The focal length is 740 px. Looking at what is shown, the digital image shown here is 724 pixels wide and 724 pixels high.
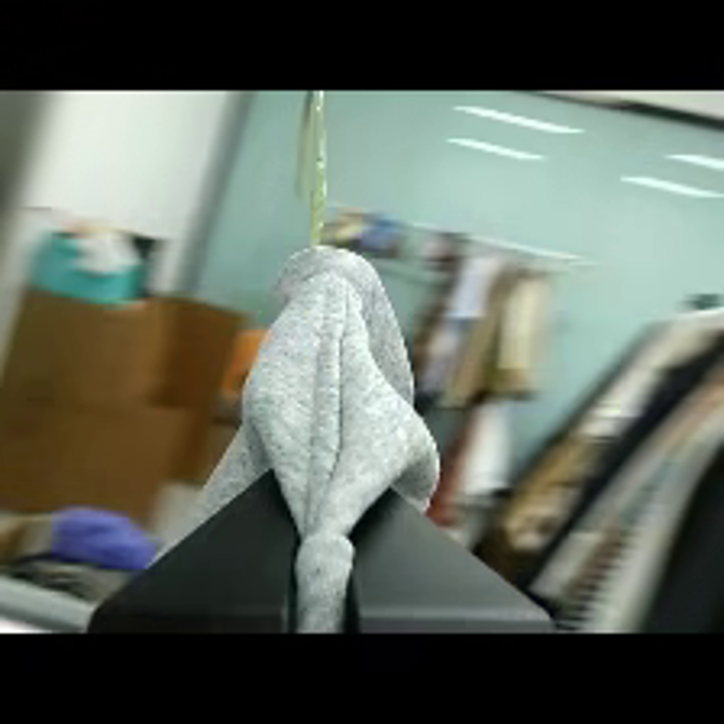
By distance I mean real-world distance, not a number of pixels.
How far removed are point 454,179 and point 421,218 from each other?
235 mm

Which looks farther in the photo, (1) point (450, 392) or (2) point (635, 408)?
(1) point (450, 392)

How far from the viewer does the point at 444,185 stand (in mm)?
3582

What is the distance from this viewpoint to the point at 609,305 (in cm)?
345.6

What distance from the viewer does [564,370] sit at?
3511mm

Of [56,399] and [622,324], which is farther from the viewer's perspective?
[622,324]

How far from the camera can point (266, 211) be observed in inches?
141.70

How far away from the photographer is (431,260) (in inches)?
142.11

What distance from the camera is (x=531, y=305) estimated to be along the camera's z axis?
11.511 ft

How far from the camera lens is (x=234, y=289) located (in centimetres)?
363.4

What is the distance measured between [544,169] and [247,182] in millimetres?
1411

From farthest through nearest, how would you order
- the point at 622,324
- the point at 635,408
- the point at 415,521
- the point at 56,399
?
the point at 622,324 → the point at 56,399 → the point at 635,408 → the point at 415,521

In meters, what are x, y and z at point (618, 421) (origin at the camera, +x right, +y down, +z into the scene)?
(0.343, 0.025, 0.834)

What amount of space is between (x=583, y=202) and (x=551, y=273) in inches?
13.86

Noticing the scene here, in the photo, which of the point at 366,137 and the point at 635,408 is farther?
the point at 366,137

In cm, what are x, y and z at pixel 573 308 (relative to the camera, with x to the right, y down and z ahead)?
(121.9, -43.0, 348.4)

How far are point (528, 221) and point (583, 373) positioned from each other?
30.06 inches

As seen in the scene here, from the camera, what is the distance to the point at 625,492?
0.76 metres

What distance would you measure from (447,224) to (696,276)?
114.8 cm

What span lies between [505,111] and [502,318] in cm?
97.5

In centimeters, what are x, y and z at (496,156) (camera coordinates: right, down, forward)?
(86.4, -115.6, 352.2)

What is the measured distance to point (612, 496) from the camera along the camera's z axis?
30.62 inches

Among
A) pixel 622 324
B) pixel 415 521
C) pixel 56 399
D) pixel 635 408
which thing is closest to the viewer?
pixel 415 521
